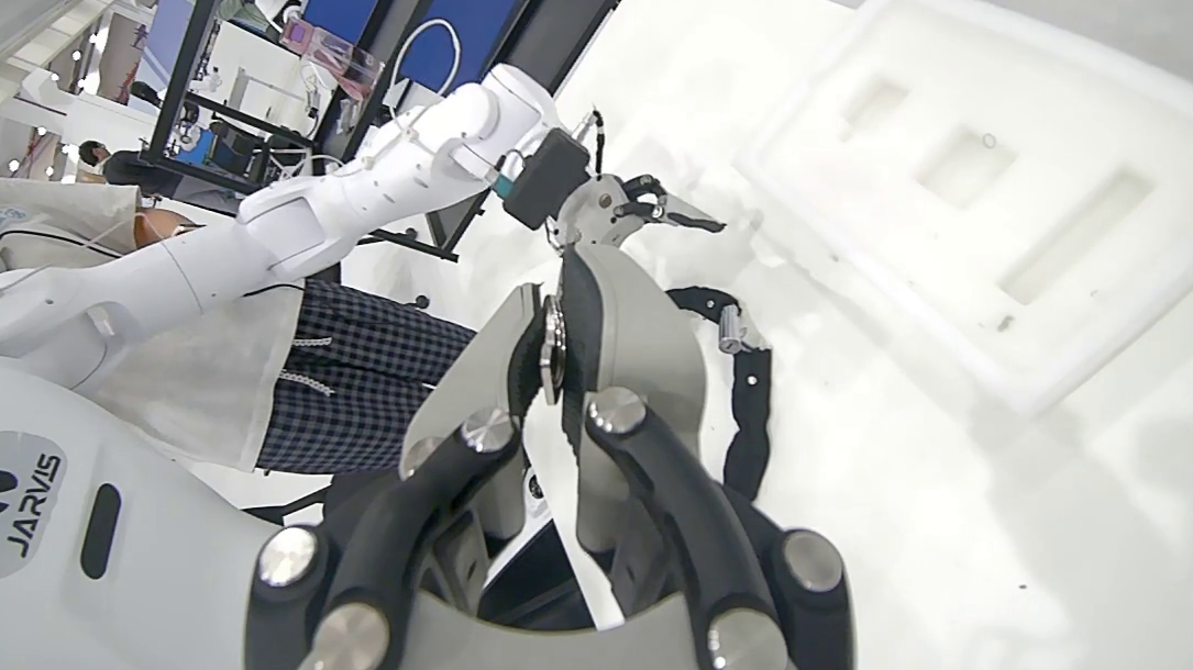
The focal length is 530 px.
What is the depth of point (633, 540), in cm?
8.3
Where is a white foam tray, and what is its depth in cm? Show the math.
Position in the image: (1036, 190)
Opposite edges: (915, 318), (1101, 46)
Apparent span = sqrt((1101 - 915)**2 + (318 - 46)**2) = 330 px
Physical span ~ 20.7 cm
Depth = focal length * physical span / apparent span = 530 * 20.7 / 330 = 33.2 cm
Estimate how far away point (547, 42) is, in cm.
127.7
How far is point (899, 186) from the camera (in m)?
0.39
